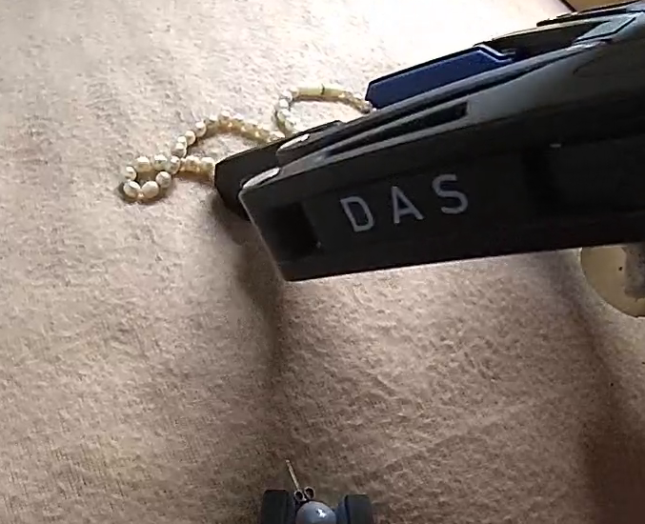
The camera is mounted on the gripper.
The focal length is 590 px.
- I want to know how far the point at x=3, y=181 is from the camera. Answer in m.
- 0.152 m
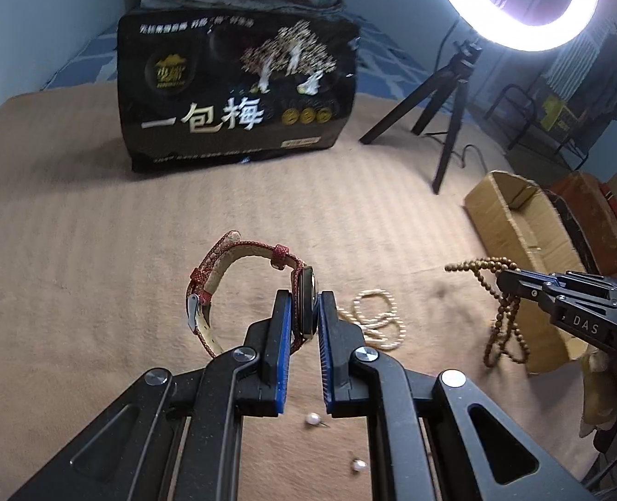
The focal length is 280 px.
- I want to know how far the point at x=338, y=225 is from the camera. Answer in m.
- 0.270 m
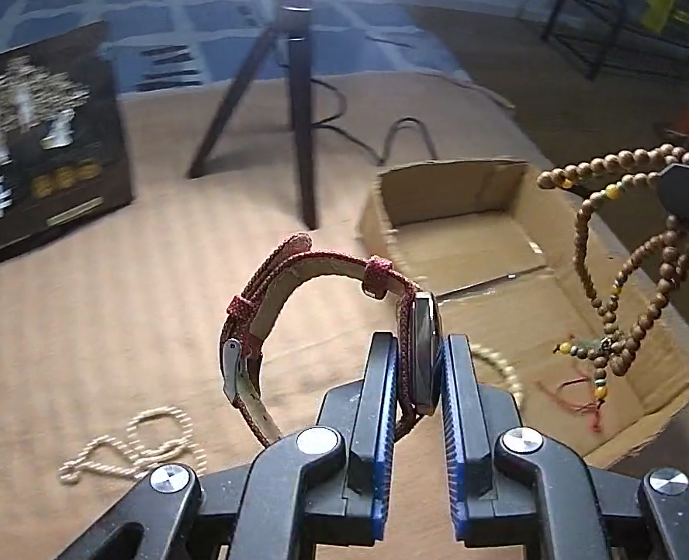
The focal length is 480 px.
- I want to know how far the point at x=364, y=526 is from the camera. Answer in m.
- 0.071 m
